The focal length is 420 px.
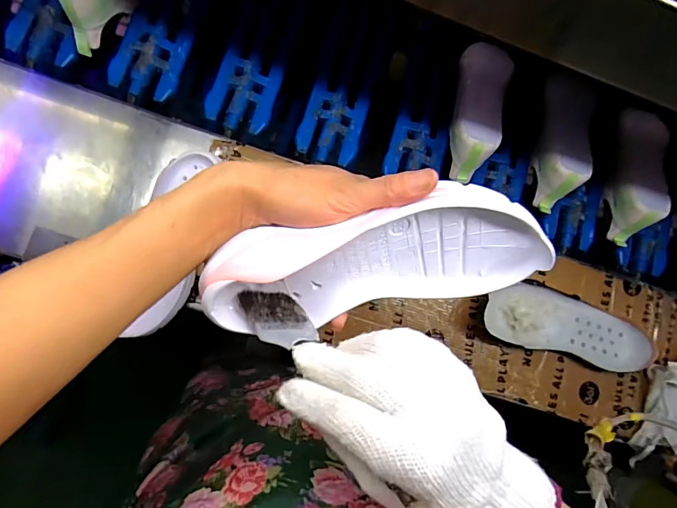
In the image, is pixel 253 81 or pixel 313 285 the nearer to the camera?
pixel 313 285

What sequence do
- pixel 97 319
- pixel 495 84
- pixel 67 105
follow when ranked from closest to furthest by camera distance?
pixel 97 319 < pixel 67 105 < pixel 495 84

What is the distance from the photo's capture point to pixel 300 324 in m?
0.285

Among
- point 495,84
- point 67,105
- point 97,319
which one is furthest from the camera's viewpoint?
point 495,84

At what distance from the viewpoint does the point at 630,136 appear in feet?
2.071

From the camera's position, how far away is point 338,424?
0.206 metres

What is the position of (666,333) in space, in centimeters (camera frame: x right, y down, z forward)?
(51.0, 12.4, 62.8)

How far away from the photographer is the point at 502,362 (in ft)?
1.985

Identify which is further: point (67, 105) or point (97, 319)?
point (67, 105)

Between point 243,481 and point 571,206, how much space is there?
614 millimetres

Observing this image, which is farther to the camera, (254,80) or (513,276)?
(254,80)

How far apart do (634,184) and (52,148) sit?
0.813 m

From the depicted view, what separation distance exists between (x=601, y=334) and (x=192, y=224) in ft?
1.990

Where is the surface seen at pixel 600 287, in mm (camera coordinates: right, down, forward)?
(407, 51, 629)

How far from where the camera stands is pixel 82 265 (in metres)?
0.223

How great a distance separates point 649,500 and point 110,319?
2.672ft

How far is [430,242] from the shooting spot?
0.286 m

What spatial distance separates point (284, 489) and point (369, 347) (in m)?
0.166

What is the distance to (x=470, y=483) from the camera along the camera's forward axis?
19.8 centimetres

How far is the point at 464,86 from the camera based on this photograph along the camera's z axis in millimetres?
597

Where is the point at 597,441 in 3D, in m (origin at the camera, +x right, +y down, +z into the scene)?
(0.234, 0.169, 0.367)

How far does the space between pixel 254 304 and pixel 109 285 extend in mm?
90

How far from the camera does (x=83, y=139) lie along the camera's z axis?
547 millimetres
